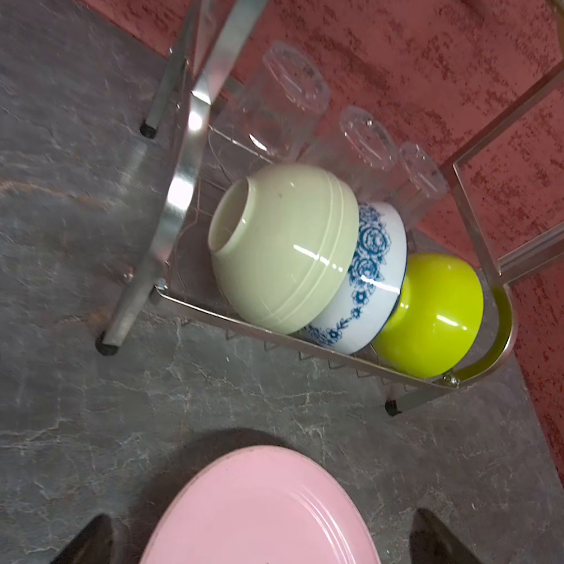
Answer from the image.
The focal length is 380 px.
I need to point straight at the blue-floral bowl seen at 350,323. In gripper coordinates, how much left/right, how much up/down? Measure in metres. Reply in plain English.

The alignment correction needed for the blue-floral bowl seen at 350,323 in the gripper's own frame is 0.07 metres right and 0.03 metres down.

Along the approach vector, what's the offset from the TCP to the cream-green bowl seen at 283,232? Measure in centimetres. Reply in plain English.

The gripper's remaining advance to be level with the cream-green bowl seen at 283,232 is 16 centimetres.

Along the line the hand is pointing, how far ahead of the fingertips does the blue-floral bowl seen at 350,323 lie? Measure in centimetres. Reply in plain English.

For the fingertips to be even with the blue-floral bowl seen at 350,323, the arm must advance 17 centimetres.

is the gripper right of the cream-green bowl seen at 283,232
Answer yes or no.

No.

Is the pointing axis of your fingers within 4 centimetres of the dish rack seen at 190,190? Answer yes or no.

No.

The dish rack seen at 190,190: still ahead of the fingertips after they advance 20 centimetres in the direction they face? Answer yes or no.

No.

